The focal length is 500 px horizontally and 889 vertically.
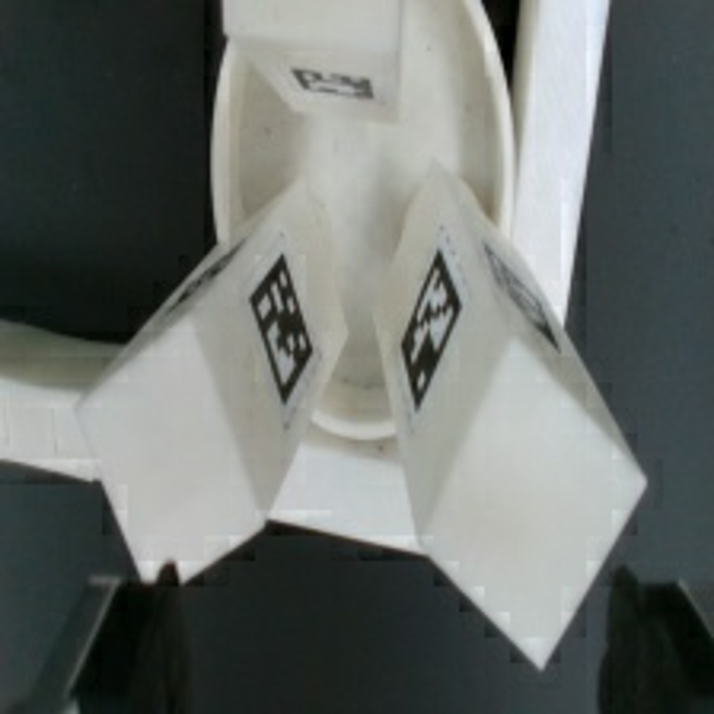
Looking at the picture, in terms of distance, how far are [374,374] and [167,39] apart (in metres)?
0.11

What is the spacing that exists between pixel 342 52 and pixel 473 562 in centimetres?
6.9

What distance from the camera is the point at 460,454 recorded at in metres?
0.11

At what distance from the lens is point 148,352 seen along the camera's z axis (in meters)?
0.12

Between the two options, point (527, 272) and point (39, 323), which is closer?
point (527, 272)

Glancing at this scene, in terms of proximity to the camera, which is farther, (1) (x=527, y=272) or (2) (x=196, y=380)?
(1) (x=527, y=272)

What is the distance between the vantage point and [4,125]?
20.7cm

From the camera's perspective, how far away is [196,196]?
0.20m

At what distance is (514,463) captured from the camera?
4.30 inches

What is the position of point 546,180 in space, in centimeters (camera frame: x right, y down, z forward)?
(6.0, -3.1, 16.3)

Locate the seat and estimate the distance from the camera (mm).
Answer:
[352,176], 191 mm

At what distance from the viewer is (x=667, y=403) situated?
0.671ft

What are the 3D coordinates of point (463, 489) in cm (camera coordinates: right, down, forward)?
(2.3, 1.7, 11.2)

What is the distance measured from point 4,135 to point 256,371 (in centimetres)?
15.0

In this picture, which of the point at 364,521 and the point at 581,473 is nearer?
the point at 581,473

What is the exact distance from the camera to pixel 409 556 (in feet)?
0.76

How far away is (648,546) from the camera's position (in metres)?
0.22

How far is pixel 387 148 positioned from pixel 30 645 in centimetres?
23.4
